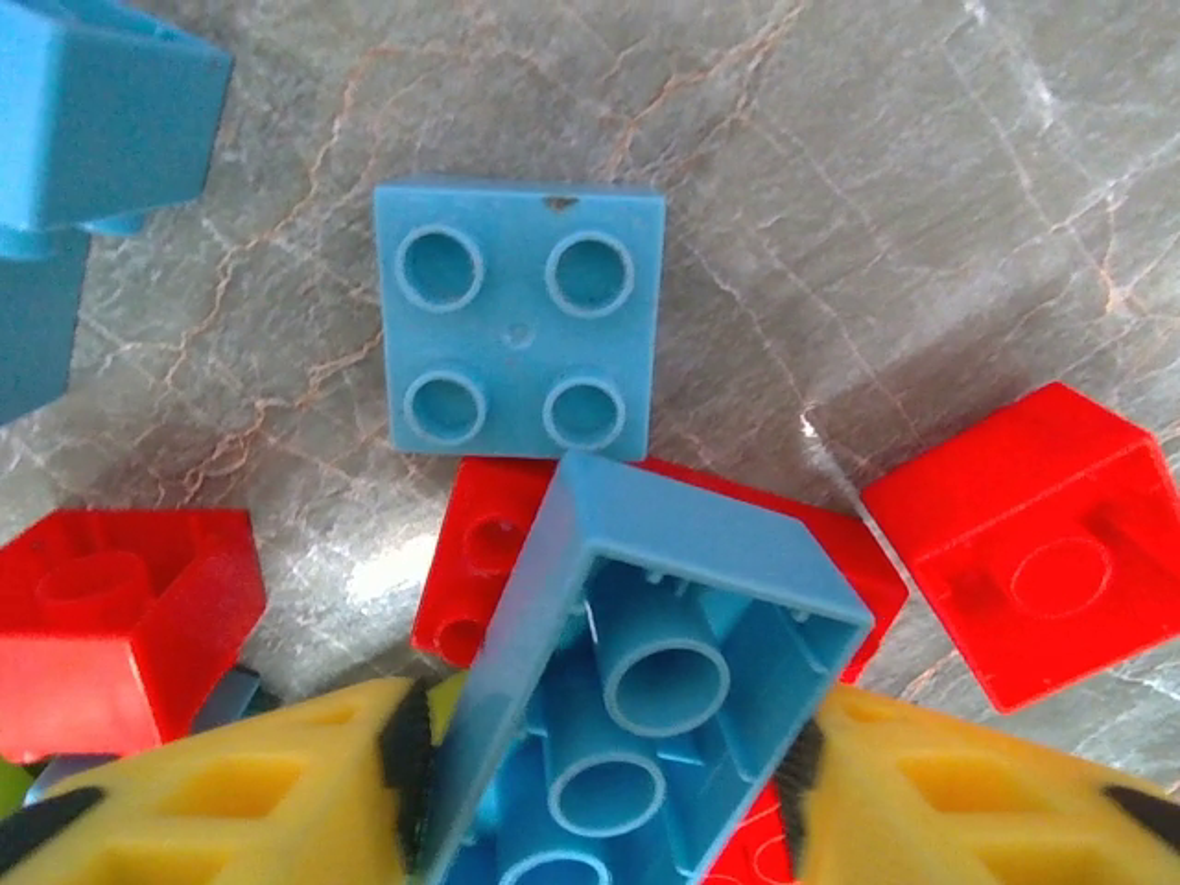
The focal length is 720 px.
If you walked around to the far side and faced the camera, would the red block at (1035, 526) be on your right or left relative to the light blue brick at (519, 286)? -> left
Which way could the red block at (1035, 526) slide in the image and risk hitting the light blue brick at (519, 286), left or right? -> left
